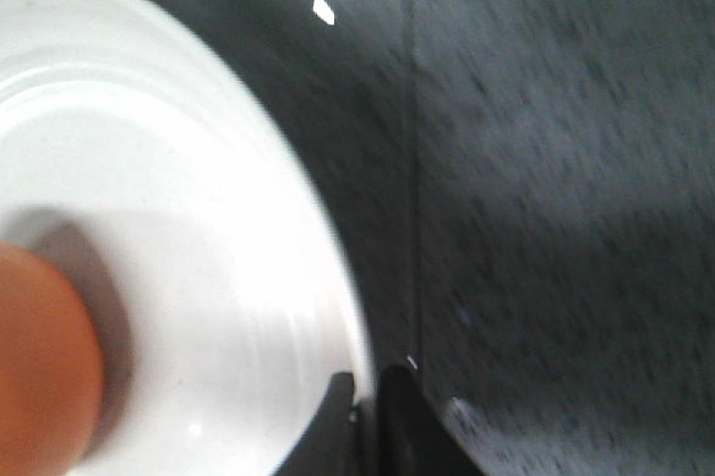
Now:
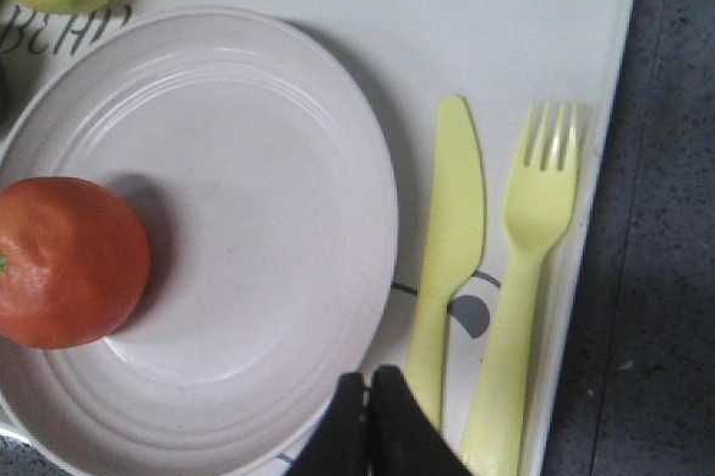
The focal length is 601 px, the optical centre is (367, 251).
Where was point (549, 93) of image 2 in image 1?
out of view
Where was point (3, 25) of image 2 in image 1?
out of view
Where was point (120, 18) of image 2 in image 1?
out of view
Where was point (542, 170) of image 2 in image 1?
out of view
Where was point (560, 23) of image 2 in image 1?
out of view
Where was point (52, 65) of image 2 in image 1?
out of view
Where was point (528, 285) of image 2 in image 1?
out of view
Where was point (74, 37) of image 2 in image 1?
out of view
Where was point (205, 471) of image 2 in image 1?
out of view
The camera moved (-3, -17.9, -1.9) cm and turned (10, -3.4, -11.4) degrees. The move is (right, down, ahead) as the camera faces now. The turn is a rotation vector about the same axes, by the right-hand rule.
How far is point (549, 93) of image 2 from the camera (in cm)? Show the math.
Match in image 1: out of view, so can't triangulate
Depth by eye ≈ 22.8 cm
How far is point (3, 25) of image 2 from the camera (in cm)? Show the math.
Match in image 1: out of view, so can't triangulate
Depth by eye ≈ 32.6 cm
